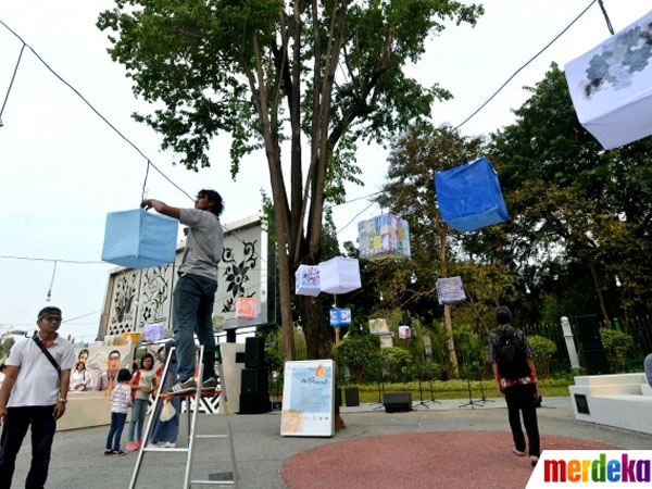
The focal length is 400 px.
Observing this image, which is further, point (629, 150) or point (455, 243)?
point (455, 243)

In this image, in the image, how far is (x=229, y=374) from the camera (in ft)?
42.3

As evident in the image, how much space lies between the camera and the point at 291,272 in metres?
8.51

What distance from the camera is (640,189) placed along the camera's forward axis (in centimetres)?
1622

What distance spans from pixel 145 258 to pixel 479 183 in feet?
19.0

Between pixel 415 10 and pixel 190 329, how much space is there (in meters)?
7.77

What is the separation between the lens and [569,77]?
473cm

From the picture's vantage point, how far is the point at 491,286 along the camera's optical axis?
17672 mm

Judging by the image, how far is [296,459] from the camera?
5.39 meters

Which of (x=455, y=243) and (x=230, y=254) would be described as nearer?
(x=230, y=254)

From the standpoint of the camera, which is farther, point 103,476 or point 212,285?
point 103,476

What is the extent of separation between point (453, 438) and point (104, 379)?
13.3 meters

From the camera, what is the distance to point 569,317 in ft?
63.4

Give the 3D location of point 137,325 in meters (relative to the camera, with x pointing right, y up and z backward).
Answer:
(-10.10, -4.34, -21.33)

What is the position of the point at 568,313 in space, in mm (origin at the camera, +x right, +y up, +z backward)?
(11858, -3369, -19438)

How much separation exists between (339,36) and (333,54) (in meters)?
0.39

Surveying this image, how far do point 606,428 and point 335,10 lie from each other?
937cm

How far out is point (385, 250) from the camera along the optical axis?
1081 cm

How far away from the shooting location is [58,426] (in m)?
10.2

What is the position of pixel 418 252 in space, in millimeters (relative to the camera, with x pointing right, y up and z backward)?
(4595, -403, -19688)

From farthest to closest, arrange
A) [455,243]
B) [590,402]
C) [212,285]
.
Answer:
[455,243] > [590,402] > [212,285]

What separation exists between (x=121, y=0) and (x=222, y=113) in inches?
114

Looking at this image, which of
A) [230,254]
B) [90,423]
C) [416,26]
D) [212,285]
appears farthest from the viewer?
[230,254]
